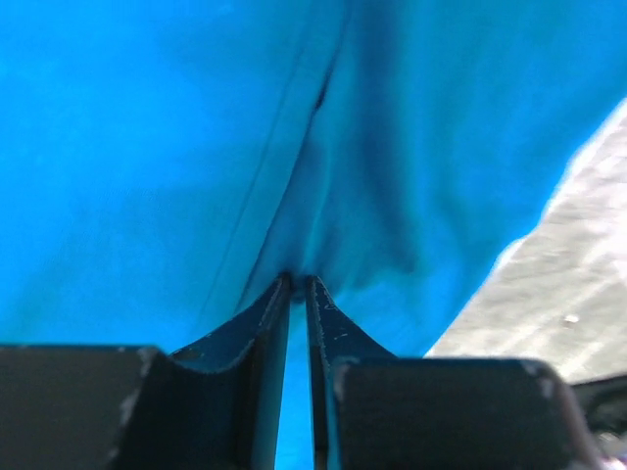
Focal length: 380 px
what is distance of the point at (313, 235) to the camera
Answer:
0.143 metres
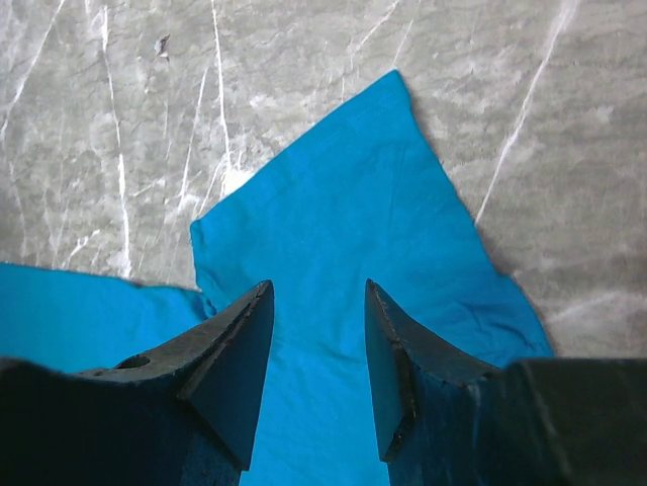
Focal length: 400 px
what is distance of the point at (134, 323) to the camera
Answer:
0.316 metres
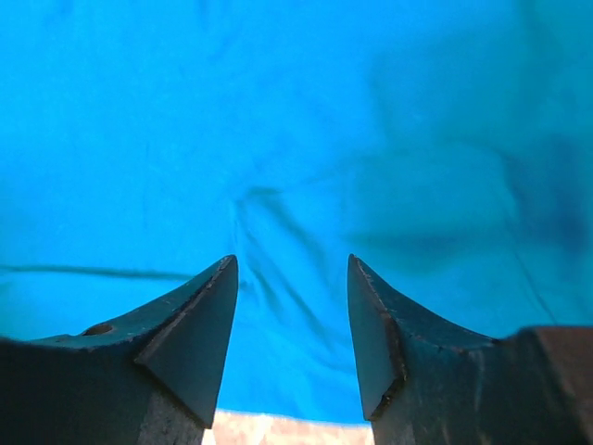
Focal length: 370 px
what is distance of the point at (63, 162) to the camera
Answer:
0.257 metres
